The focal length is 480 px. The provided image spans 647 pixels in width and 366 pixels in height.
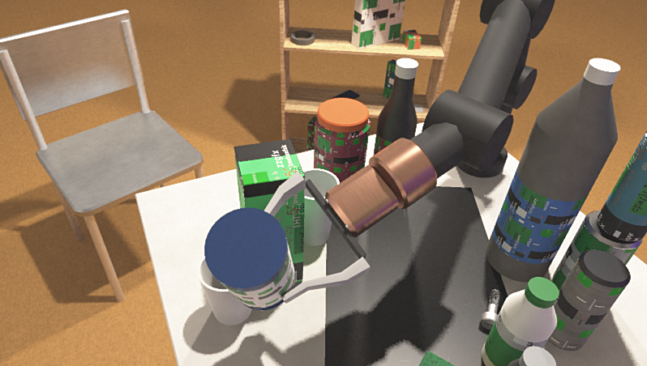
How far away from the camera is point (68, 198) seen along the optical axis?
1.449 m

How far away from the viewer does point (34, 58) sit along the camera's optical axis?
1.469 metres

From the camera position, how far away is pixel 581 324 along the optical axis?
1.838ft

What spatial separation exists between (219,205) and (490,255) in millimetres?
423

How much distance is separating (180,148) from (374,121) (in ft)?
4.262

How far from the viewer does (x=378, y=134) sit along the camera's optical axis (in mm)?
738

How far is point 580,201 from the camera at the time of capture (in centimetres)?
58.3

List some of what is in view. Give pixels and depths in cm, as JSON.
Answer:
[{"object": "bottle", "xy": [521, 324], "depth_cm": 50.6}, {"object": "jar", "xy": [341, 137], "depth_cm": 70.4}, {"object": "can", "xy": [587, 297], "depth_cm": 53.5}]

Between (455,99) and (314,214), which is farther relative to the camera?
(314,214)

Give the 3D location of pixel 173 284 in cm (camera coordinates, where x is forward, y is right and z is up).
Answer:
(64.9, -20.4, -13.9)

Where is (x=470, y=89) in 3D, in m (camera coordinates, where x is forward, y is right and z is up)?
(0.540, 0.166, 0.105)

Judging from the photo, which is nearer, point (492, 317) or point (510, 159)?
point (492, 317)

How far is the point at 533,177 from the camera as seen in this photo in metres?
0.581

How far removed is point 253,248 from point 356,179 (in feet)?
0.494

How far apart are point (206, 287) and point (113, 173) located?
3.764 feet

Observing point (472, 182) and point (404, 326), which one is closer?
point (404, 326)

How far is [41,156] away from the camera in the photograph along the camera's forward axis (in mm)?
1597

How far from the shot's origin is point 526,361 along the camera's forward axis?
1.505 feet
